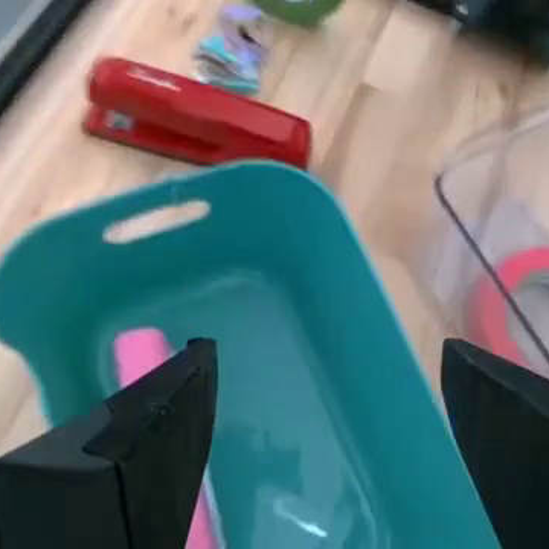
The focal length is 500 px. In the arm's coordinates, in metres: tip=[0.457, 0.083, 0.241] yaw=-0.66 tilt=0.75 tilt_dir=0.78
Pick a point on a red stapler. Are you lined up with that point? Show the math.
Red stapler: at (160, 113)
Spot straight below the gripper: (263, 445)
Error right in the image ≈ -0.082 m
Error up in the image ≈ 0.223 m
Image right, in the arm's axes = (cos(yaw), sin(yaw)) = (cos(-0.66), sin(-0.66)) = (0.790, -0.613)
Image up, in the arm's axes = (-sin(yaw), cos(yaw)) = (0.613, 0.790)
Move = error right · image right + error up · image up = -0.082 · (0.790, -0.613) + 0.223 · (0.613, 0.790) = (0.072, 0.226) m
Target = tip + move = (0.457, 0.083) + (0.072, 0.226) = (0.529, 0.309) m
Length of the move = √(0.072² + 0.226²) = 0.237 m
Lined up (within 0.02 m)? 0.237 ≥ 0.02, so no
